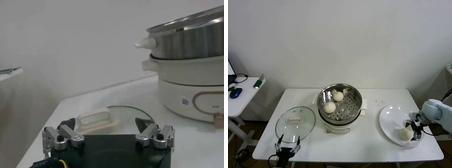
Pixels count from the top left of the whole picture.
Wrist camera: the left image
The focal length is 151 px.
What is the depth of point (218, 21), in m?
0.24
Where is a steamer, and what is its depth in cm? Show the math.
Pixel: (202, 41)
Opposite edges: (187, 16), (197, 58)
Span in the image = √((197 − 187)² + (58 − 16)²) = 43 px
True span ≈ 7.7 cm
Depth = focal length × true span / span in the image = 151 × 7.7 / 43 = 27.0 cm
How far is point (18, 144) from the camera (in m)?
0.88
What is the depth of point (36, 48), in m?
0.70
